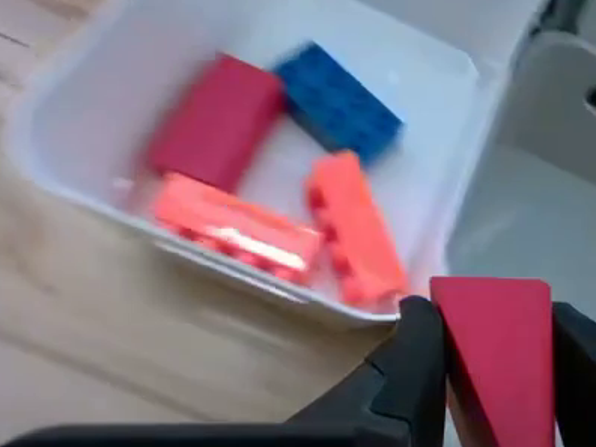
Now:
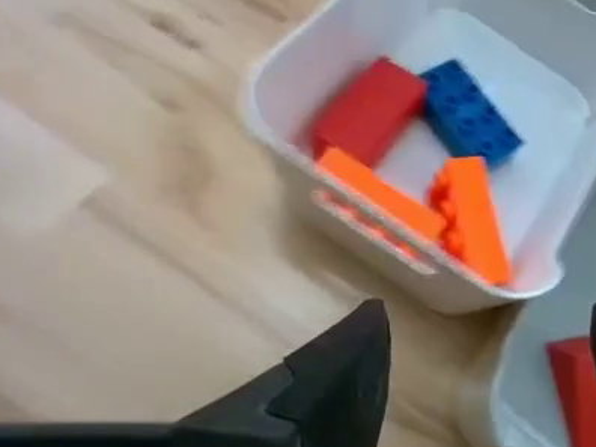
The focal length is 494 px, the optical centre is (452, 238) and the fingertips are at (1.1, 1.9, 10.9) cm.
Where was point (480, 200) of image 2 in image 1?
[359, 203]
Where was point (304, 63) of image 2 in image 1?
[109, 83]
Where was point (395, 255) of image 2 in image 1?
[258, 289]
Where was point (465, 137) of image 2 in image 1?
[336, 130]
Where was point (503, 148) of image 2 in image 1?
[382, 134]
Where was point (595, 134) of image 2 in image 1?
[483, 100]
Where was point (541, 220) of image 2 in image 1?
[435, 207]
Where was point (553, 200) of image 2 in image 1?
[445, 182]
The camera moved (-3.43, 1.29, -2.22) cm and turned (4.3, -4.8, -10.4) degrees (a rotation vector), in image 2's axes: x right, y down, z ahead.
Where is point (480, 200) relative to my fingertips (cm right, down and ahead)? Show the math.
Match in image 1: (359, 203)
Lens distortion: small
With the camera's turn undone = (359, 203) rotated by (-4.3, 4.8, 10.4) degrees = (406, 228)
Parallax in x = 406 - 480 = -74 px
Pixels from centre = 406 - 452 = -46 px
Depth = (focal length * move right - pixels from centre * move ahead) / parallax = (494 * (-3.43) - (-46) * (-2.22)) / (-74) = (-1694.42 - 102.12) / (-74) = -1796.54 / (-74) = 24.3 cm
Right of the camera = (x - centre x) * depth / focal length = (480 - 452) * 24.3 / 494 = 1.4 cm
Down from the camera = (y - centre y) * depth / focal length = (200 - 238) * 24.3 / 494 = -1.9 cm
From the fingertips = (right, down, depth) - fingertips = (1.4, -1.9, 24.3) - (1.1, 1.9, 10.9) = (0.3, -3.8, 13.4) cm
Between the fingers? no
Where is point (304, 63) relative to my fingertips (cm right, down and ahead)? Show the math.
Match in image 1: (109, 83)
Lens distortion: small
With the camera's turn undone = (109, 83) rotated by (-4.3, 4.8, 10.4) degrees = (201, 78)
Parallax in x = 201 - 304 = -103 px
Pixels from centre = 201 - 452 = -251 px
Depth = (focal length * move right - pixels from centre * move ahead) / parallax = (494 * (-3.43) - (-251) * (-2.22)) / (-103) = (-1694.42 - 557.22) / (-103) = -2251.64 / (-103) = 21.9 cm
Right of the camera = (x - centre x) * depth / focal length = (304 - 452) * 21.9 / 494 = -6.6 cm
Down from the camera = (y - centre y) * depth / focal length = (63 - 238) * 21.9 / 494 = -7.8 cm
From the fingertips = (right, down, depth) - fingertips = (-6.6, -7.8, 21.9) - (1.1, 1.9, 10.9) = (-7.7, -9.7, 11.0) cm
Between the fingers? no
